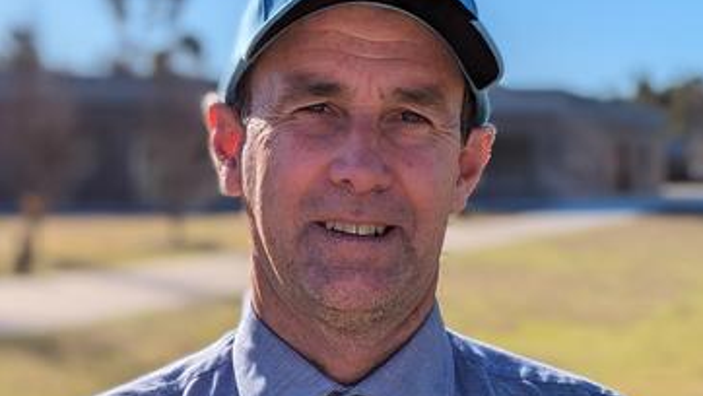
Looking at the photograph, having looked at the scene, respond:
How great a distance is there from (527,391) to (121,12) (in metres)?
48.2

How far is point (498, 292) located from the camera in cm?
1574

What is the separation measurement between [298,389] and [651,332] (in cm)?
1100

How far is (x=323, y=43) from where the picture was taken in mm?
1659

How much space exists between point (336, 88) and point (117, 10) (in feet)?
158

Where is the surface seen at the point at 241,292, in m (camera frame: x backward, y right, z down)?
(-15.84, -1.48, 1.27)

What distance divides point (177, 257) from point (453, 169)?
19.8 m

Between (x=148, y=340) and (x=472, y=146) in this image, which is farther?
(x=148, y=340)

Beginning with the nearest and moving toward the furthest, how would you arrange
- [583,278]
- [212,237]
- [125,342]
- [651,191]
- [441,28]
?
1. [441,28]
2. [125,342]
3. [583,278]
4. [212,237]
5. [651,191]

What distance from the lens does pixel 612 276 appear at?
17725 mm

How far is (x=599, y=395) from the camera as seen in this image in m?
1.70

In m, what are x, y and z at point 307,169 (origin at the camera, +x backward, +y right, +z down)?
(-1.65, -0.06, -0.04)

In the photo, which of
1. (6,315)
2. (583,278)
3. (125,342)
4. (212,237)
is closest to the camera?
(125,342)

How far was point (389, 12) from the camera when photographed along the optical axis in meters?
1.64

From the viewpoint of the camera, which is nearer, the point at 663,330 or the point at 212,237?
the point at 663,330

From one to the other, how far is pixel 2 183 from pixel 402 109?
1588 inches

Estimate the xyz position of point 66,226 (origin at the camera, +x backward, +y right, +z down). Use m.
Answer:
(-29.87, -7.24, 0.72)

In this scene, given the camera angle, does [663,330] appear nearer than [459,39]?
No

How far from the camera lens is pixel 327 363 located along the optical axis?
170cm

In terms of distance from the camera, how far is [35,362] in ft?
33.4

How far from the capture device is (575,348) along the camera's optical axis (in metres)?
11.2

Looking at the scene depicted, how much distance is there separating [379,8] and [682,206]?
125ft

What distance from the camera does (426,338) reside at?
170cm
